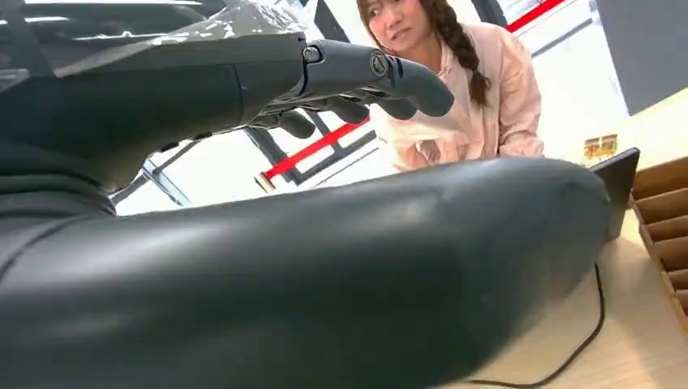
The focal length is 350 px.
Measure the straight-line distance from the point at column 522, row 137 to the point at column 625, row 78. Answer in millimetres. Digits only.
530
How far away from the viewer does the point at column 522, row 137 sit, in millimetres? Digits only.
934
How much deeper does the point at column 625, row 78 sit in the image than the point at column 604, row 345, in millimetres? Digits only.
748
Out of the point at column 621, row 365 and the point at column 629, row 95, which one is the farther away?
point at column 629, row 95
